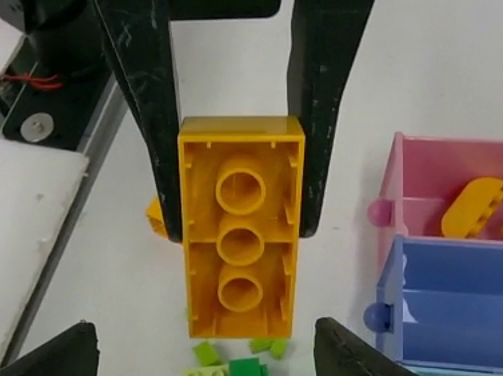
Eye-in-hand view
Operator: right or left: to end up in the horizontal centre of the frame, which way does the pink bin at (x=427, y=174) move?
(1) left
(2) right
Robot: (1)
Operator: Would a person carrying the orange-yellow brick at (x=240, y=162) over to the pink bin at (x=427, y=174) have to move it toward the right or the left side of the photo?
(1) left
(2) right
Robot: (2)
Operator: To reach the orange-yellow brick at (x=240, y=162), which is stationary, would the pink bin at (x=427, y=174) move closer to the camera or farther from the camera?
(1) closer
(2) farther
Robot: (1)
